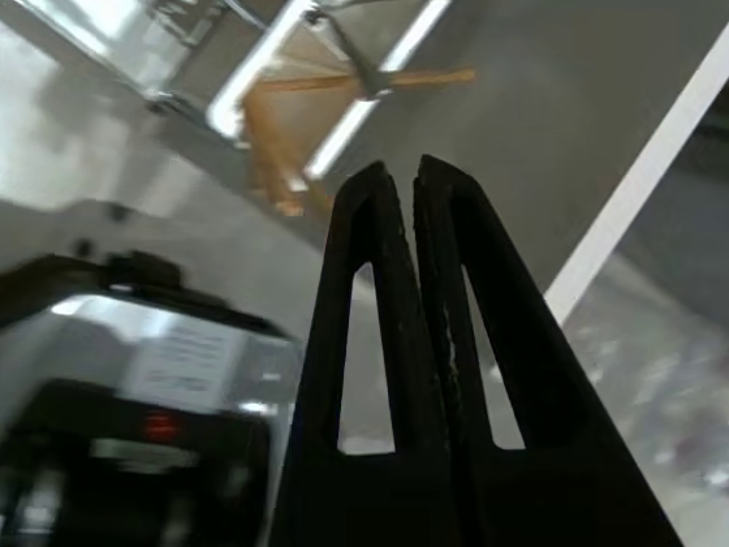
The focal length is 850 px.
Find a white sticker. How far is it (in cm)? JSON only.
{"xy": [186, 358], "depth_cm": 85.7}
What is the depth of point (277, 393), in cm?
91.0
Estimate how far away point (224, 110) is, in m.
0.462
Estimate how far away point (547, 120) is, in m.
0.396
